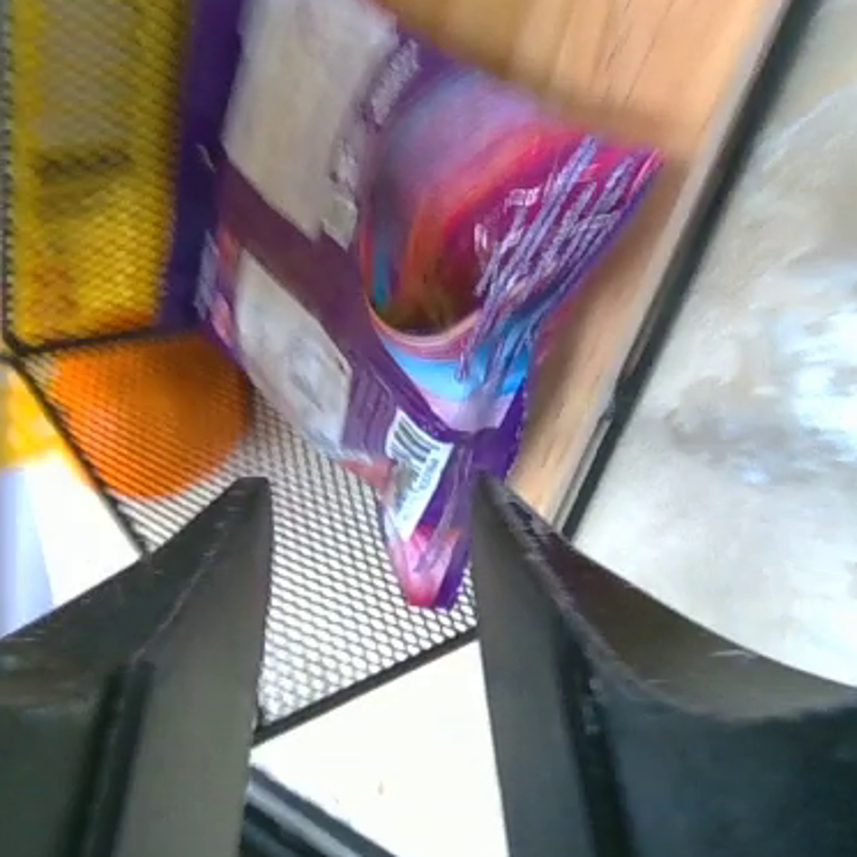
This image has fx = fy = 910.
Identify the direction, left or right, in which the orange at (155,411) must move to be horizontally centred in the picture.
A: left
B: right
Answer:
B
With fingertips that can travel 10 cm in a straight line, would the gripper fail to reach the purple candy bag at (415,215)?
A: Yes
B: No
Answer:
B
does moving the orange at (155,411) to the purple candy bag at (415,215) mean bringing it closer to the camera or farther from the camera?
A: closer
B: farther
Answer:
A
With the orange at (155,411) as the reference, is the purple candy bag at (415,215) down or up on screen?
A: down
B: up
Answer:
B
